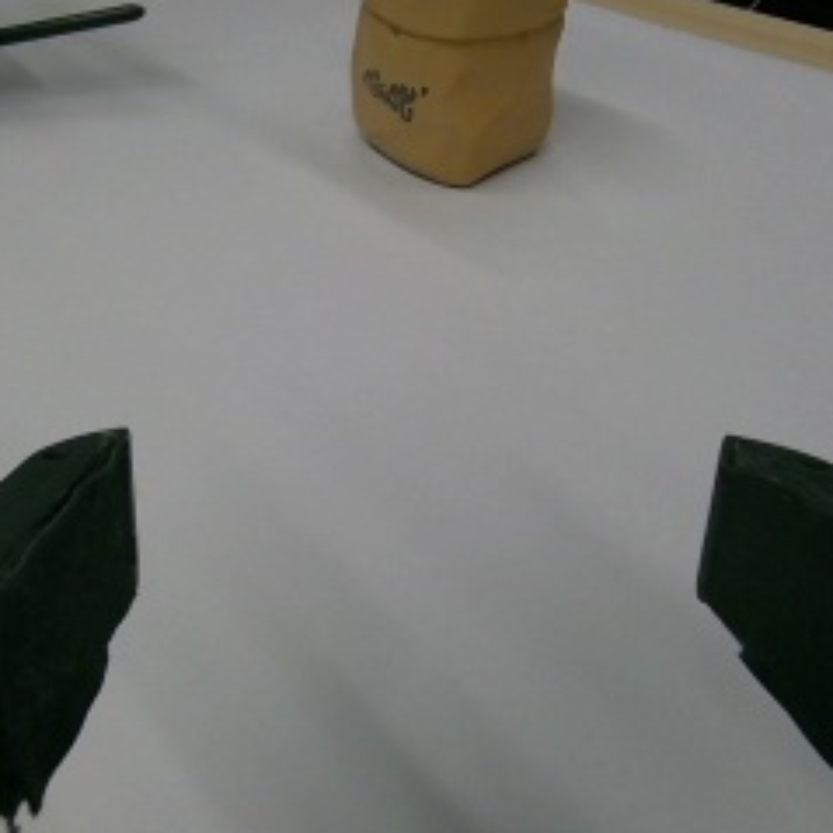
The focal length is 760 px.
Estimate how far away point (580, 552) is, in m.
0.190
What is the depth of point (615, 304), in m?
0.252
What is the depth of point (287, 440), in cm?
22.3
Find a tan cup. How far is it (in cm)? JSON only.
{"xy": [454, 54], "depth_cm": 26.6}
